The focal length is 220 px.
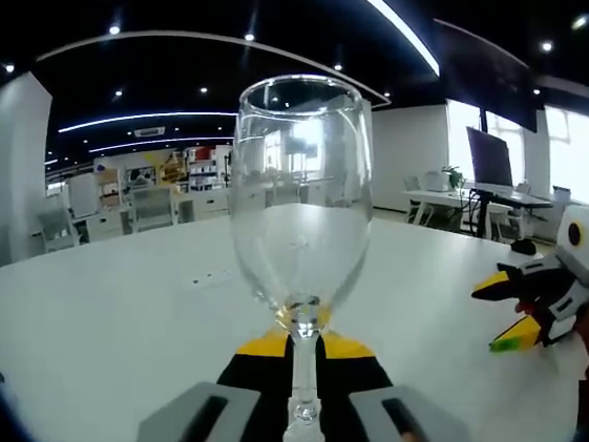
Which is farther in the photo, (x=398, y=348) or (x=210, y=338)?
(x=210, y=338)

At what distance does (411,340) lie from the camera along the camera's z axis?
20.8cm

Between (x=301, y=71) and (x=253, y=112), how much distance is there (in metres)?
4.088

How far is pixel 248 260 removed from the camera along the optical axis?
0.077m

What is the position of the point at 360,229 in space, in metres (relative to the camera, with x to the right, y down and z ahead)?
(0.024, 0.003, 0.079)

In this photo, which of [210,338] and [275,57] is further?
[275,57]

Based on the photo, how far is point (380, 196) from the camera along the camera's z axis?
5.125 meters

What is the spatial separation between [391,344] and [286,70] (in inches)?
159.70

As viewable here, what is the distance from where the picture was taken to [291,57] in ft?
8.404

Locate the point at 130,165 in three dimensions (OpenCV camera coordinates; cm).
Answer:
(-425.6, -147.5, 445.4)

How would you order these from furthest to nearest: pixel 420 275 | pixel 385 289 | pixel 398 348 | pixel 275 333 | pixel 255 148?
pixel 420 275
pixel 385 289
pixel 398 348
pixel 275 333
pixel 255 148

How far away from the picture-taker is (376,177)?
16.893 feet

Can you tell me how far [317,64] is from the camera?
2804 millimetres

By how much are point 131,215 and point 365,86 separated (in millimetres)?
4356

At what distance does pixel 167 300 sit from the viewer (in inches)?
12.13

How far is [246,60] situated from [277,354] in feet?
12.333

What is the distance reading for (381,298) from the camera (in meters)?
0.307

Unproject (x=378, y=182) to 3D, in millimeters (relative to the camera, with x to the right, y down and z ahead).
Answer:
(2065, -967, 5123)

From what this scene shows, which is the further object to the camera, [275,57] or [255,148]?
[275,57]

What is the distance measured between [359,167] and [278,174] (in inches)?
1.17

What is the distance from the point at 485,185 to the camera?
0.572 meters

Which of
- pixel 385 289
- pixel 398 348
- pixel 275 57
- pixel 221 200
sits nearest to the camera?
pixel 398 348

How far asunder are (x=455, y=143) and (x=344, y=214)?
5012 millimetres
